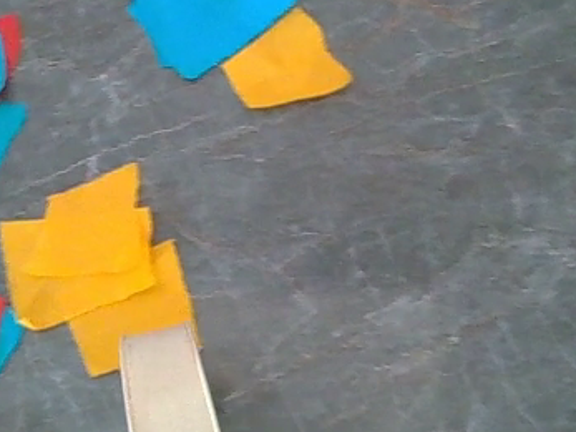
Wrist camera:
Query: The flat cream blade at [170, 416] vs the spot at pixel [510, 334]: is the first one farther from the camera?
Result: no
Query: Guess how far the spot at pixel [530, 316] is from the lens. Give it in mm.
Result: about 279 mm
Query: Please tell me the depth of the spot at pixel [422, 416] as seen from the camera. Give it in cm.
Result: about 26.0 cm
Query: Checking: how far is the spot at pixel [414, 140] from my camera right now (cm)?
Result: about 30.6 cm
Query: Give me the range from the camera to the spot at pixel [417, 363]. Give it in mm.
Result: about 268 mm
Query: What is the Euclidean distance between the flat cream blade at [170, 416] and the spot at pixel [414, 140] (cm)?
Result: about 18.8 cm
